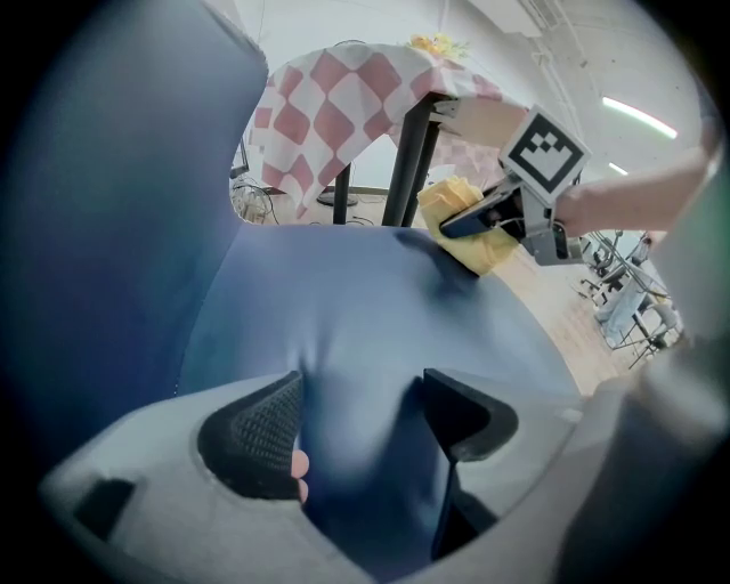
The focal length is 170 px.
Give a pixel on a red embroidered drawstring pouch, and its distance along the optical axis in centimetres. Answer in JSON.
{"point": null, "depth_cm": null}
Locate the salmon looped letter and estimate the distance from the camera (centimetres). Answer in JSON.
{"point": null, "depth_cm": null}
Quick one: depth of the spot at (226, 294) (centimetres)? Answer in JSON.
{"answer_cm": 13}
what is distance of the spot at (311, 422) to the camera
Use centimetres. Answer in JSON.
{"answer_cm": 9}
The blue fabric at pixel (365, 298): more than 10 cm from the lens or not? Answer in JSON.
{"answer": true}
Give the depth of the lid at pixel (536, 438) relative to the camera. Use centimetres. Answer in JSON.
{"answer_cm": null}
